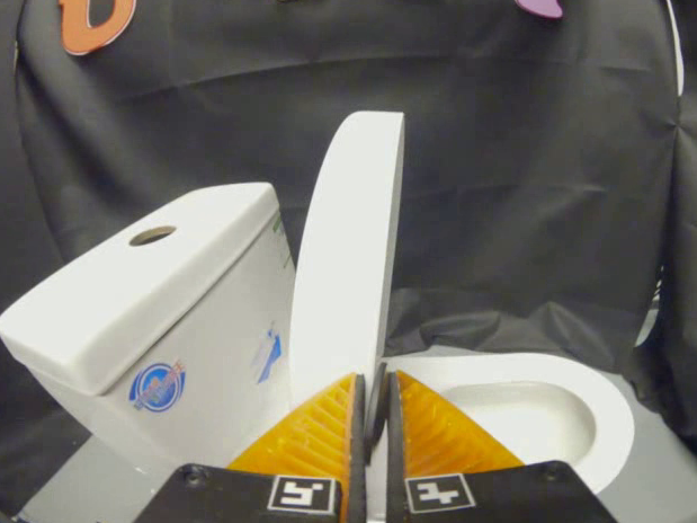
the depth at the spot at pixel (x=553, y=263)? 0.995 m
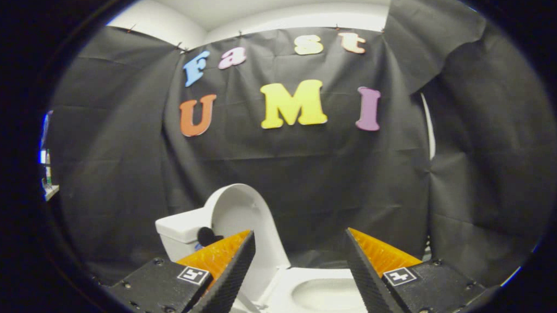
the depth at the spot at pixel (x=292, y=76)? 1.070 m
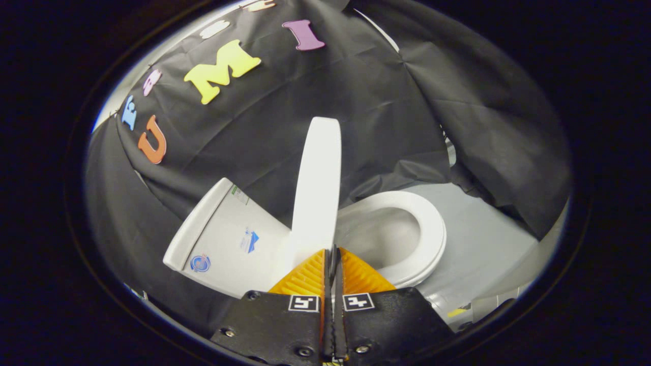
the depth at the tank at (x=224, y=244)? 0.311 m
